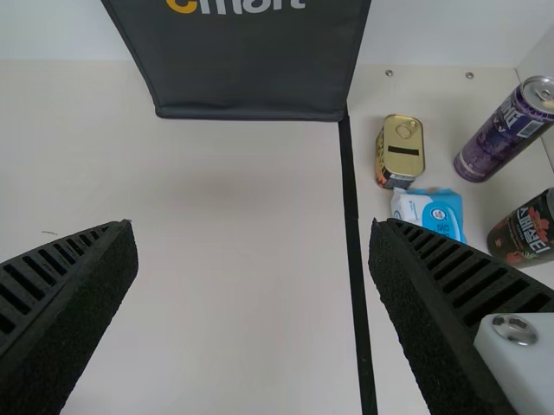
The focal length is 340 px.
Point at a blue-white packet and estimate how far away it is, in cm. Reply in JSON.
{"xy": [429, 212], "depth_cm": 42.3}
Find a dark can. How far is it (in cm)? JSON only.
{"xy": [525, 233], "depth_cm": 38.8}
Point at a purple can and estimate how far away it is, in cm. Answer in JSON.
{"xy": [502, 134], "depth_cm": 41.5}
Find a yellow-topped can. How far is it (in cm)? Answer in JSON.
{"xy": [401, 150], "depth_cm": 47.1}
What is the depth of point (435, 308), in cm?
7.3
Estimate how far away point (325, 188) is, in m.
0.49
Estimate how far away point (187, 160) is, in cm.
50.9
